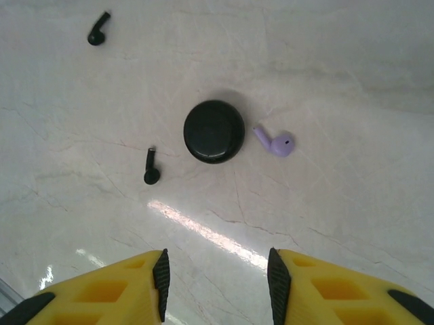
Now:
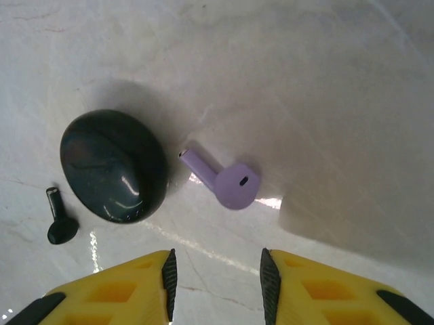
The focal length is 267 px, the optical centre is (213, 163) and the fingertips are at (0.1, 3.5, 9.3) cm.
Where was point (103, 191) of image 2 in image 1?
[210, 140]
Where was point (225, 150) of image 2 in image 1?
[277, 129]
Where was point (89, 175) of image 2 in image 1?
[205, 129]
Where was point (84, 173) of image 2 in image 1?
[202, 128]
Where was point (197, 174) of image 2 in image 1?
[260, 140]
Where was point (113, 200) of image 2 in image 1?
[214, 147]
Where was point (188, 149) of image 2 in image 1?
[257, 127]
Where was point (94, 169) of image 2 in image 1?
[208, 127]
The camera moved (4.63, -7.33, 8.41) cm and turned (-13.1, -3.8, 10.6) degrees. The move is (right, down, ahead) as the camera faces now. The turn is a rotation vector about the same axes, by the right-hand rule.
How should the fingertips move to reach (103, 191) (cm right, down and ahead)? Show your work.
Same point in image 1: (210, 140)
Lens distortion: small
Without the rotation = (210, 140) rotated by (13.1, 3.8, -10.6) degrees = (218, 76)
Shift in x = 218 - 103 = 115 px
Pixels from centre = 218 - 213 = 5 px
Depth = (focal length * move right - pixels from centre * move ahead) / shift = (267 * 4.63 - 5 * 8.41) / 115 = (1236.21 - 42.05) / 115 = 1194.16 / 115 = 10.4 cm
Right of the camera = (x - centre x) * depth / focal length = (103 - 213) * 10.4 / 267 = -4.3 cm
Down from the camera = (y - centre y) * depth / focal length = (191 - 163) * 10.4 / 267 = 1.1 cm
Offset = (right, down, depth) - fingertips = (-4.3, 1.1, 10.4) - (0.1, 3.5, 9.3) = (-4.4, -2.4, 1.1) cm
Is that point where the fingertips would close? no
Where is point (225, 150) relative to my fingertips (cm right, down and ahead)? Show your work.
Same point in image 1: (277, 129)
Lens distortion: small
Without the rotation = (277, 129) rotated by (13.1, 3.8, -10.6) degrees = (287, 49)
Shift in y = 49 - 150 = -101 px
Pixels from centre = 49 - 163 = -114 px
Depth = (focal length * move down - pixels from centre * move ahead) / shift = (267 * (-7.33) - (-114) * 8.41) / (-101) = (-1957.11 - (-958.74)) / (-101) = -998.37 / (-101) = 9.9 cm
Right of the camera = (x - centre x) * depth / focal length = (225 - 213) * 9.9 / 267 = 0.4 cm
Down from the camera = (y - centre y) * depth / focal length = (150 - 163) * 9.9 / 267 = -0.5 cm
Offset = (right, down, depth) - fingertips = (0.4, -0.5, 9.9) - (0.1, 3.5, 9.3) = (0.3, -4.0, 0.6) cm
Is that point where the fingertips would close? no
